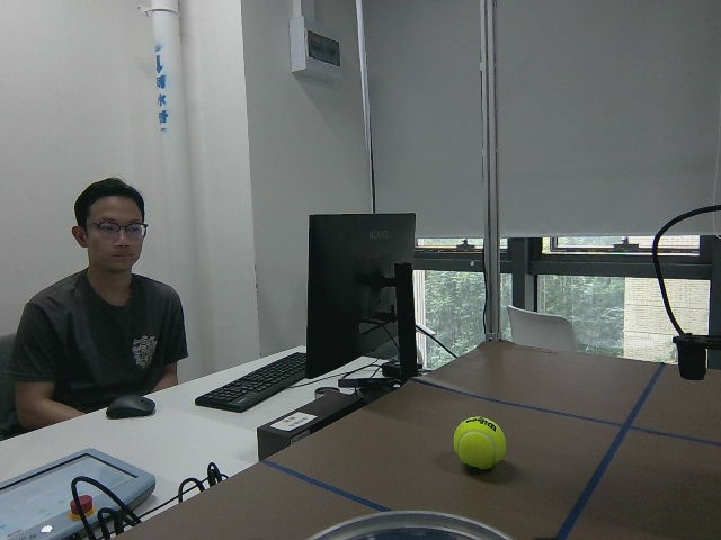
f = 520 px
Of left or right, which half of the picture contains the part of the keyboard at <237, 396>? left
If a scanner swept across the photo starting from its right edge, which would it reach first, the ball or the monitor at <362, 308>? the ball
If a vertical line swept across the image from left to right, which would it hit last: the monitor or the ball? the ball
If a scanner read this picture from top to bottom, which of the ball or the monitor would get scanned last? the ball
Which of the ball or the monitor could a straight wire from the camera reach using the shorter length? the ball
